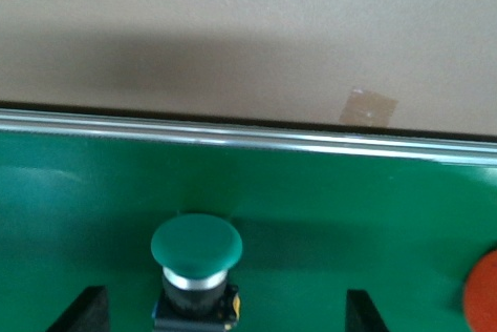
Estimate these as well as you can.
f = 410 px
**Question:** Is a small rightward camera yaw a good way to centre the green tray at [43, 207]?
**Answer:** no

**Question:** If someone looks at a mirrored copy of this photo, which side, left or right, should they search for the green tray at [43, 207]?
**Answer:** right

